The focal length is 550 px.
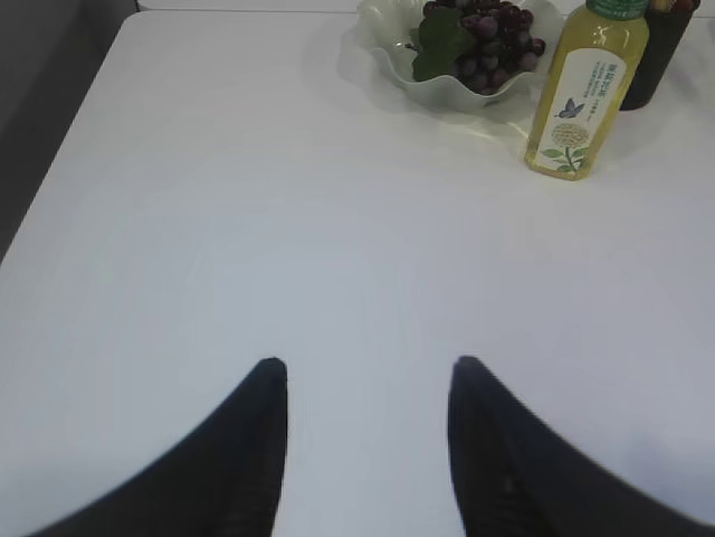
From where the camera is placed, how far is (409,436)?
0.35 m

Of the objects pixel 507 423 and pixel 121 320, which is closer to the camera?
pixel 507 423

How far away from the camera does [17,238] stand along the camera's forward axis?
445 millimetres

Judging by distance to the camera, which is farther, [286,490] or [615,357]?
[615,357]

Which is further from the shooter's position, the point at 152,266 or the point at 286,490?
the point at 152,266

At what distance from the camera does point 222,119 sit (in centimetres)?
54.2

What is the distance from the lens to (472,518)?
10.2 cm

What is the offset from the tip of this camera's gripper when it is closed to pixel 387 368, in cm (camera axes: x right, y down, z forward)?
(1.8, 4.9, 25.5)

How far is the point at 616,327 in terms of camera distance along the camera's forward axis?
0.40m

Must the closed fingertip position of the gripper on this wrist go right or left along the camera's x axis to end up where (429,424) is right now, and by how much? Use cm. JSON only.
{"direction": "right", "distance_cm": 4.4}

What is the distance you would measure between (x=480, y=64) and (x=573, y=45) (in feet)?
0.42

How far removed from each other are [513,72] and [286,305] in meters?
0.33

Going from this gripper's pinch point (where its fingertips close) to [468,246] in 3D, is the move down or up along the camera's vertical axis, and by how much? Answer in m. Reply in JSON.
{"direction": "up", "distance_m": 0.035}

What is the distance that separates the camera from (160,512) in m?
0.07

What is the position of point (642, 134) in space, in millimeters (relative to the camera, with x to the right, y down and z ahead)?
(274, -111, 531)

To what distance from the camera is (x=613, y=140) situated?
1.728ft

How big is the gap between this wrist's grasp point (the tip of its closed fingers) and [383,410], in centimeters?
24.8

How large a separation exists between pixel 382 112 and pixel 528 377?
301 mm

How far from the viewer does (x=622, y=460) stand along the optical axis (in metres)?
0.34

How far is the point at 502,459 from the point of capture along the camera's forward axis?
8.3 cm

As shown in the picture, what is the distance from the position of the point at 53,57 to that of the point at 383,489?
118.4 cm

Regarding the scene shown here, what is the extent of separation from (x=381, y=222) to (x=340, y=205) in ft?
0.13

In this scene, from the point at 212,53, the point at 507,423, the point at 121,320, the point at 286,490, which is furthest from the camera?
the point at 212,53

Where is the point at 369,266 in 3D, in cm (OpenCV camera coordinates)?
(0.9, 1.3, 42.9)

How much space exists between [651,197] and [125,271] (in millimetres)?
441

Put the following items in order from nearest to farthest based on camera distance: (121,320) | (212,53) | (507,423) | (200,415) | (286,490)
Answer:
(507,423)
(286,490)
(200,415)
(121,320)
(212,53)

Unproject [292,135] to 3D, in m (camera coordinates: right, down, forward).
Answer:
(-0.063, -0.110, 0.528)
